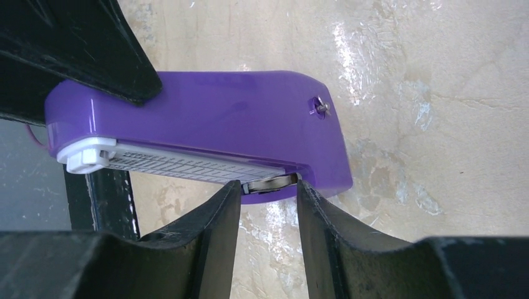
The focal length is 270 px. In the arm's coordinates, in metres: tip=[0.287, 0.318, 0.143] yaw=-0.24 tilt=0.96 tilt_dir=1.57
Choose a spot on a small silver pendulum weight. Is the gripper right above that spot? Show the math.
Small silver pendulum weight: pixel (269, 183)
Going straight down, the gripper lands at: (309, 192)
Offset right in the picture ≈ -0.011 m
Offset up in the picture ≈ 0.010 m
Picture right, in the arm's axes = (cos(yaw), sin(yaw)) = (cos(-0.24), sin(-0.24)) = (0.971, -0.238)
Picture up, in the arm's axes = (-sin(yaw), cos(yaw)) = (0.238, 0.971)
Move = offset right · picture right + offset up · picture up = -0.011 · (0.971, -0.238) + 0.010 · (0.238, 0.971) = (-0.008, 0.012) m
Goal = tip + move = (0.287, 0.318) + (-0.008, 0.012) = (0.279, 0.330) m
Length of the move = √((-0.008)² + 0.012²) = 0.014 m
Lined up (within 0.02 m)? 0.014 < 0.02, so yes
